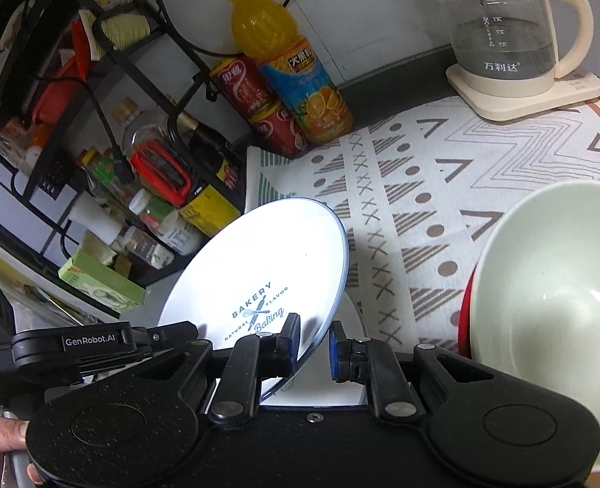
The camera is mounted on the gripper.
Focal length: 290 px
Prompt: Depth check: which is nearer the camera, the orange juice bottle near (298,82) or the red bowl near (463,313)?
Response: the red bowl

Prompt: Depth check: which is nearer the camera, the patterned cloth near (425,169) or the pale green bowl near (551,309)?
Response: the pale green bowl

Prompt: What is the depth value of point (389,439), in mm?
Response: 47 millimetres

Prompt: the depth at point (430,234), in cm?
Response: 27.3 centimetres

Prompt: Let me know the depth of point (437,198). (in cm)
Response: 29.1 centimetres

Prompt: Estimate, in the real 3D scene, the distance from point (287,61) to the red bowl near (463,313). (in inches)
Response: 14.1 inches

